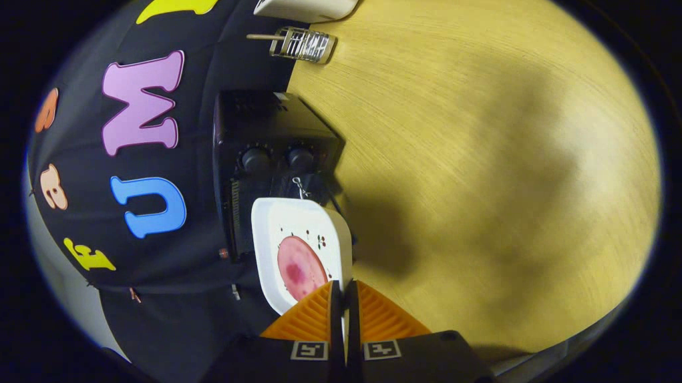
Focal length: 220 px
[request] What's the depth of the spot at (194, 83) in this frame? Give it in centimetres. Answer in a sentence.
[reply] The distance from the camera to the spot at (194, 83) is 46.7 cm.
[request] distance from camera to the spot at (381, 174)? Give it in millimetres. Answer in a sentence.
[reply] From where the picture was taken, the spot at (381, 174) is about 272 mm away.
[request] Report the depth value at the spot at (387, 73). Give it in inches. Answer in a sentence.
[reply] The spot at (387, 73) has a depth from the camera of 9.1 in.
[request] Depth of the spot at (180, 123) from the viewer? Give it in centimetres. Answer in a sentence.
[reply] The spot at (180, 123) is at a depth of 52.1 cm.
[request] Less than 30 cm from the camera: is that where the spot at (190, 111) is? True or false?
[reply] False
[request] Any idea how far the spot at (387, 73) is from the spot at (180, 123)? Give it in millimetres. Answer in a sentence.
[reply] Taking depth into account, the spot at (387, 73) and the spot at (180, 123) are 659 mm apart.
